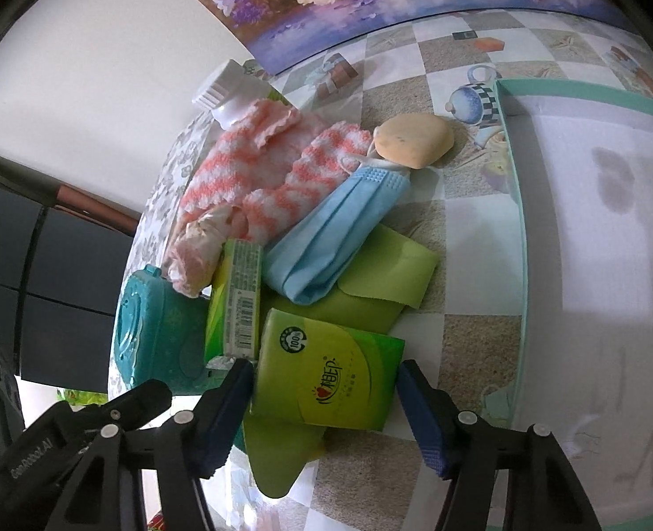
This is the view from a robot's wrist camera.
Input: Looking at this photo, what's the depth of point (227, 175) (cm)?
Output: 16.6
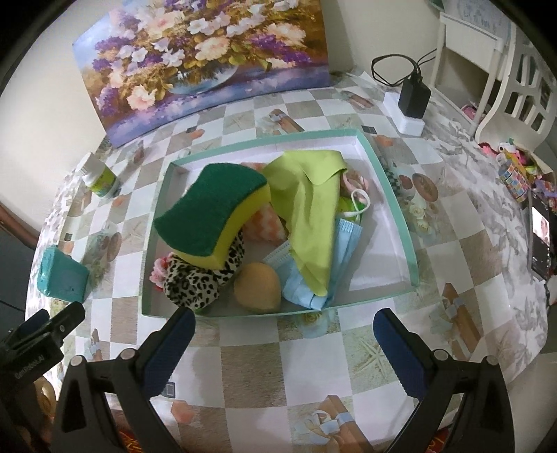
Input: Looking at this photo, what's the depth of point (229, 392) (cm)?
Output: 17.1
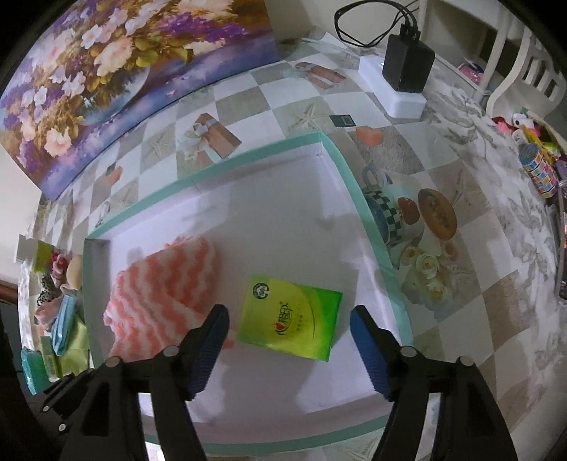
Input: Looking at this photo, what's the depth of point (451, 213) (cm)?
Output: 16.1
